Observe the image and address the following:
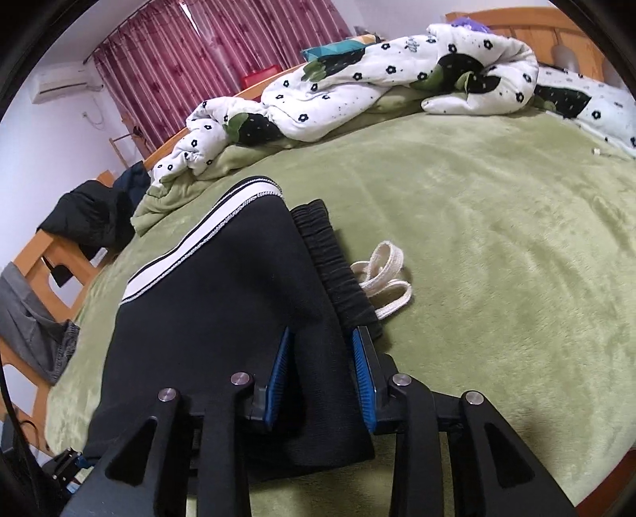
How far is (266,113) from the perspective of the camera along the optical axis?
0.600 m

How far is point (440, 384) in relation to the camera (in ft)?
0.381

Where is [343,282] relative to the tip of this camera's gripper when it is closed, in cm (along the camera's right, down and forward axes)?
(1.1, -3.0, 0.8)

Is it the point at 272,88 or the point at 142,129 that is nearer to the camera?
the point at 272,88

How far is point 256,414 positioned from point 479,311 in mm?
140

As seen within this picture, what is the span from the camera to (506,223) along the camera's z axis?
16.8cm

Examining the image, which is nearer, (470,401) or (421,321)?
(470,401)

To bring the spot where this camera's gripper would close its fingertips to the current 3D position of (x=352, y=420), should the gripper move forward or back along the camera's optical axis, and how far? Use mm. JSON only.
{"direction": "back", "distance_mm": 46}

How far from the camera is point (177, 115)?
1.709 m

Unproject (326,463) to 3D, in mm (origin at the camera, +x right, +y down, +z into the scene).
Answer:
(2, 73, 73)

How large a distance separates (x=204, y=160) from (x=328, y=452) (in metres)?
0.815

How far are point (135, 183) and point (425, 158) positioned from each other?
123.8 cm

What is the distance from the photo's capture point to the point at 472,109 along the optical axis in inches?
14.68

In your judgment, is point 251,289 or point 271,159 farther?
point 271,159

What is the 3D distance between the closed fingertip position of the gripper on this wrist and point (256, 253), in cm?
6.7

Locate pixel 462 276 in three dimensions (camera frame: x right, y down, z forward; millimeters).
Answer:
(101, 4, 157)

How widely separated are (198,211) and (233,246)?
0.505m

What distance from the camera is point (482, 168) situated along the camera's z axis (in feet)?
0.776

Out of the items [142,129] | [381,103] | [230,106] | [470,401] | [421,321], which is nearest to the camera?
[470,401]

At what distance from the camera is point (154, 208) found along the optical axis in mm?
755

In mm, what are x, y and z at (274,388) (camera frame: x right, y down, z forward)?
(-16, 39, 74)

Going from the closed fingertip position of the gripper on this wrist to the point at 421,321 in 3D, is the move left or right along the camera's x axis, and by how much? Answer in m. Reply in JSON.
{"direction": "right", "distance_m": 0.064}

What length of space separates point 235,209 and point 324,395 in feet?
0.519

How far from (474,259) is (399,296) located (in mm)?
69

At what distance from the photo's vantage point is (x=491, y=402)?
94 mm

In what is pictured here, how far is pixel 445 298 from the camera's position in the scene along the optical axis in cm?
15.2

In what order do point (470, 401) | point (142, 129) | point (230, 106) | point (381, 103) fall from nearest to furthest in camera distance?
1. point (470, 401)
2. point (381, 103)
3. point (230, 106)
4. point (142, 129)
